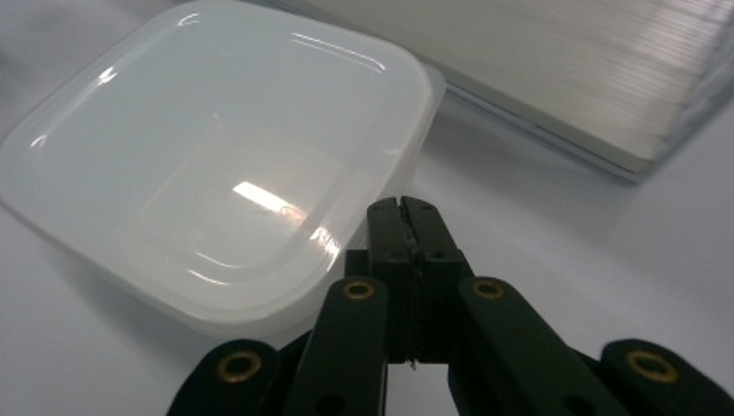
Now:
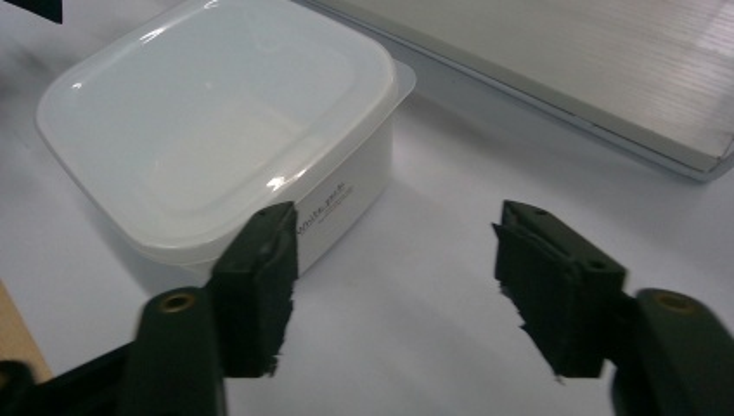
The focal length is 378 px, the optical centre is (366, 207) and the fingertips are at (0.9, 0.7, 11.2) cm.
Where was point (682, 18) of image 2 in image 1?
[620, 20]
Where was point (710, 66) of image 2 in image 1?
[644, 69]
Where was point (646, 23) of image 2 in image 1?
[587, 25]
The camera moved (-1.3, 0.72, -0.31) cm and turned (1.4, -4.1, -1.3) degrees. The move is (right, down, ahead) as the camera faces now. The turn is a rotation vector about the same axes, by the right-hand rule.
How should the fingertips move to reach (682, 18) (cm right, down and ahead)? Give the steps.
Same point in image 1: (620, 20)
Lens distortion: small
Corrected for the turn = (620, 20) rotated by (-1.4, 4.1, 1.3) degrees = (662, 28)
Disparity in x = 662 − 682 = -20 px
Pixels from centre = 662 − 366 = 296 px
Depth = (focal length × move right − pixels from centre × move ahead) / disparity = (378 × (-1.3) − 296 × (-0.31)) / (-20) = (-491.4 − (-91.76)) / (-20) = -399.64 / (-20) = 20.0 cm
Right of the camera ≈ 16.9 cm
Down from the camera ≈ -10.2 cm
Offset = (right, down, depth) − fingertips = (16.9, -10.2, 20.0) − (0.9, 0.7, 11.2) = (16.0, -10.9, 8.8) cm
Between the fingers? no
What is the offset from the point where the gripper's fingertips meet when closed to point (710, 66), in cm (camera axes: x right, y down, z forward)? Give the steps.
Same point in image 1: (644, 69)
Lens distortion: small
Corrected for the turn = (644, 69) rotated by (-1.4, 4.1, 1.3) degrees = (689, 79)
Disparity in x = 689 − 710 = -21 px
Pixels from centre = 689 − 366 = 323 px
Depth = (focal length × move right − pixels from centre × move ahead) / disparity = (378 × (-1.3) − 323 × (-0.31)) / (-21) = (-491.4 − (-100.13)) / (-21) = -391.27 / (-21) = 18.6 cm
Right of the camera ≈ 17.1 cm
Down from the camera ≈ -7.0 cm
Offset = (right, down, depth) − fingertips = (17.1, -7.0, 18.6) − (0.9, 0.7, 11.2) = (16.2, -7.7, 7.4) cm
Between the fingers? no
